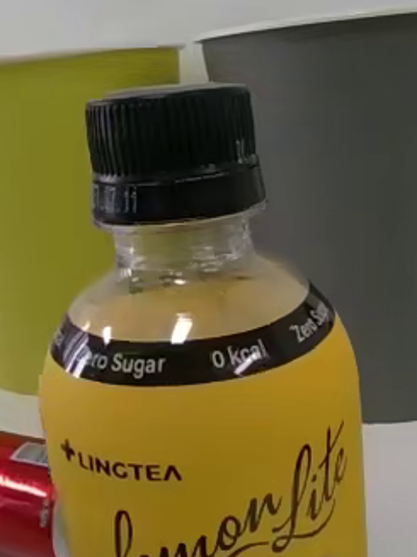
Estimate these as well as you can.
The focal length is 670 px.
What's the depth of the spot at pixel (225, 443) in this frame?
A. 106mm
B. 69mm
A. 106mm
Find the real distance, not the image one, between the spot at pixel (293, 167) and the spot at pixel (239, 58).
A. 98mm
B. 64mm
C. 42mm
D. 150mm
B. 64mm
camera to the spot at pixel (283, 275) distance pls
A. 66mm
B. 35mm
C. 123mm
C. 123mm
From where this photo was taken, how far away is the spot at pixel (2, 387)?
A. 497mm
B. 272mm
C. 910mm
A. 497mm
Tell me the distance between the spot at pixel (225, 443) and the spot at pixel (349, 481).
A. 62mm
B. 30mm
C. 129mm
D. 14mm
B. 30mm
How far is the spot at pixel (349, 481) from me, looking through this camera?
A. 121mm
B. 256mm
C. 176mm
A. 121mm
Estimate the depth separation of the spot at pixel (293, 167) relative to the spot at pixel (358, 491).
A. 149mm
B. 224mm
B. 224mm
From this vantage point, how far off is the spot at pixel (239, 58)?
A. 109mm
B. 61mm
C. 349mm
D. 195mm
C. 349mm
